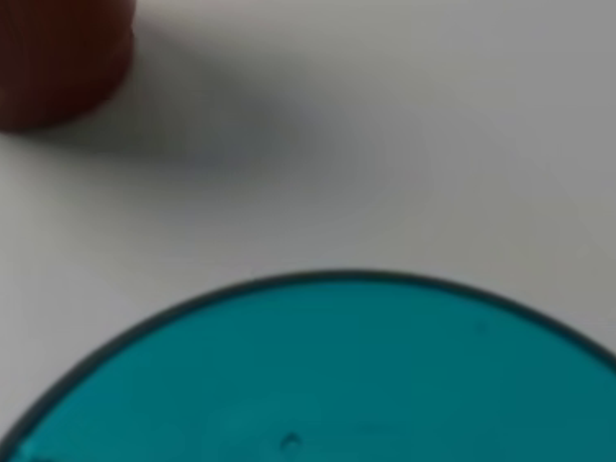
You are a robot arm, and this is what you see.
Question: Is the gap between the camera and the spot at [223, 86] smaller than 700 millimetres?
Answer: yes

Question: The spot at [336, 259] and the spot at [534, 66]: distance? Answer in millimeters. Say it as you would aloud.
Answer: one hundred seven millimetres

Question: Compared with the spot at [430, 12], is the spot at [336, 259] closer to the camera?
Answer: yes

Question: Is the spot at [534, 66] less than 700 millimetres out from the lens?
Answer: yes

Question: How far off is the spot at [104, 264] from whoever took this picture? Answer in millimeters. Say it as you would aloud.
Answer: three hundred eleven millimetres

